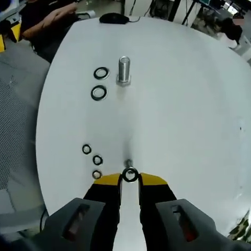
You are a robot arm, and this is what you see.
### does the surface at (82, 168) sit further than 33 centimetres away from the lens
no

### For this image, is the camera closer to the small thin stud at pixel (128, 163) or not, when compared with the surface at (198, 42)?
yes

